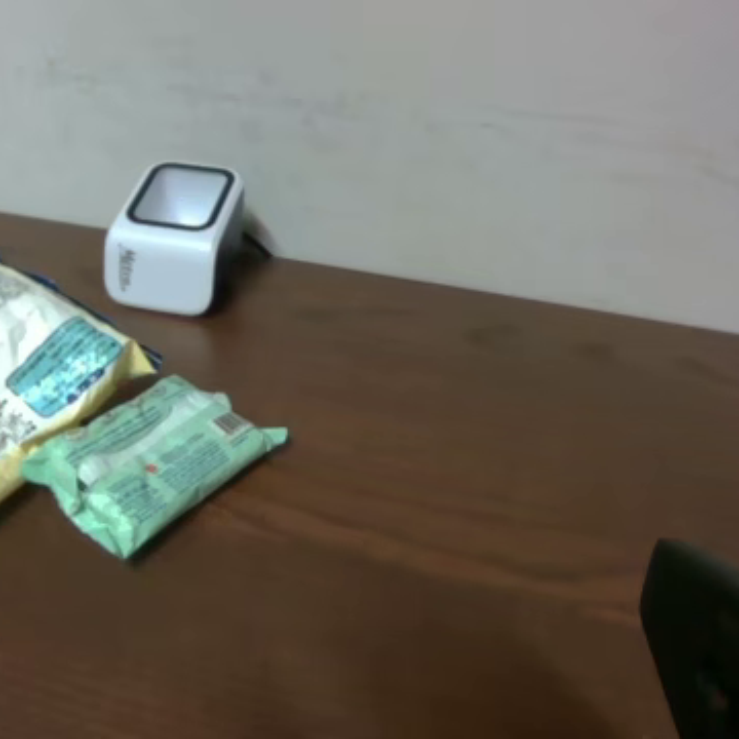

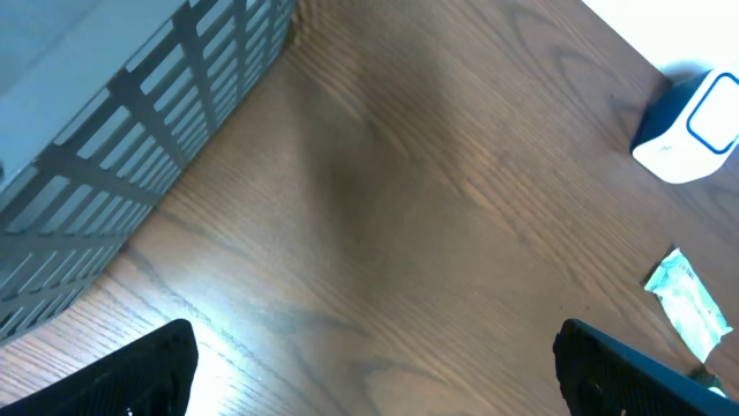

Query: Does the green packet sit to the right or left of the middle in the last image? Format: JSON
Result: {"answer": "right"}
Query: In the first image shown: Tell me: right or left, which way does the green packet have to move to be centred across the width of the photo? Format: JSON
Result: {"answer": "right"}
